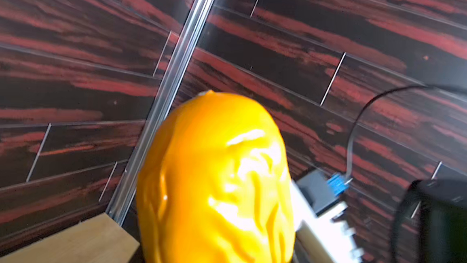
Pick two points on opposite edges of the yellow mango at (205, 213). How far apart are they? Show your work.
True size ≈ 4.4 cm
Edges: (137, 213), (292, 213)
Size in pixels = 292 − 137 = 155 px
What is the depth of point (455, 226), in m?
0.170
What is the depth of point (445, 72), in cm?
49.0
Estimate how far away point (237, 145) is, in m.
0.075
